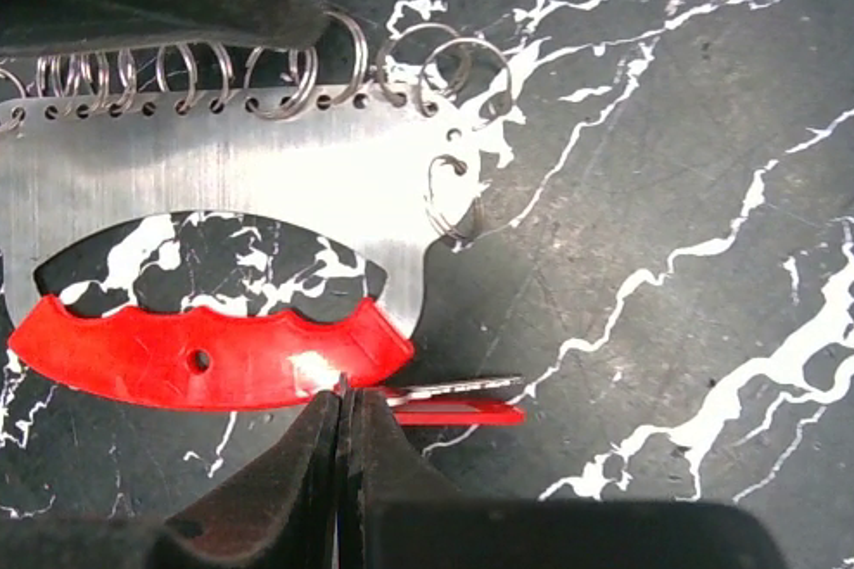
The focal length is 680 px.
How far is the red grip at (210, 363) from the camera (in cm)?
19.2
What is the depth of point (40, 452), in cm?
20.4
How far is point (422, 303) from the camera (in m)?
0.184
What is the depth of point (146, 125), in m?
0.190
